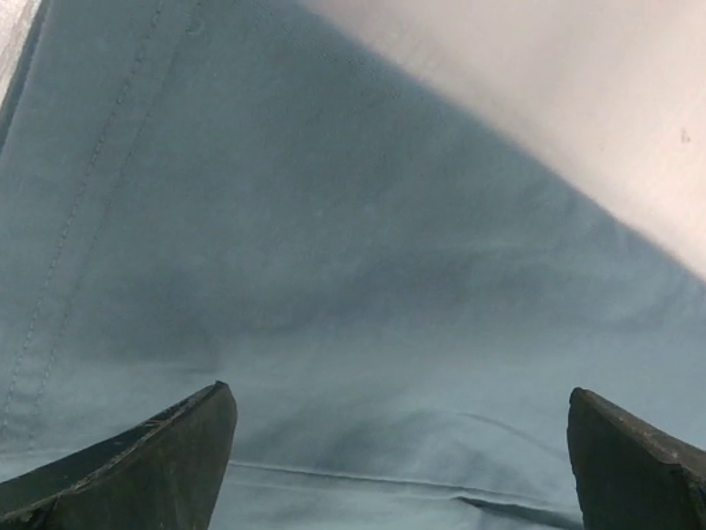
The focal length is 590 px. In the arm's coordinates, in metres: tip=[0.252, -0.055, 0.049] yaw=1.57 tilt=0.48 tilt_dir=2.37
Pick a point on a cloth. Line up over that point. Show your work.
Cloth: pixel (263, 226)
Where the gripper would land: (351, 317)
Error right in the image: about -0.024 m
Error up in the image: about 0.034 m
Image right, in the arm's axes = (cos(yaw), sin(yaw)) = (cos(1.57), sin(1.57)) = (0.001, 1.000)
Image up, in the arm's axes = (-sin(yaw), cos(yaw)) = (-1.000, 0.001)
Move = error right * image right + error up * image up = -0.024 * (0.001, 1.000) + 0.034 * (-1.000, 0.001) = (-0.034, -0.024) m
Goal = tip + move = (0.252, -0.055) + (-0.034, -0.024) = (0.218, -0.079) m
Length of the move = sqrt((-0.034)^2 + (-0.024)^2) = 0.042 m
Lined up already (within 0.02 m)? 0.042 >= 0.02, so no
